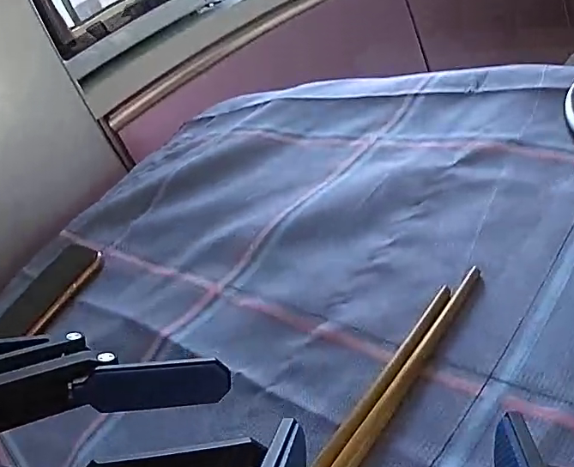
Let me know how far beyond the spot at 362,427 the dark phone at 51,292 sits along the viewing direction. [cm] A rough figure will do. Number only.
21

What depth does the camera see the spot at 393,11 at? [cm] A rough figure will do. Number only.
105

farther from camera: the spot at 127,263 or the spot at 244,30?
spot at 244,30

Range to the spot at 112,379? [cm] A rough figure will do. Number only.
18

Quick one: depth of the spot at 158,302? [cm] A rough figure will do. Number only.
31

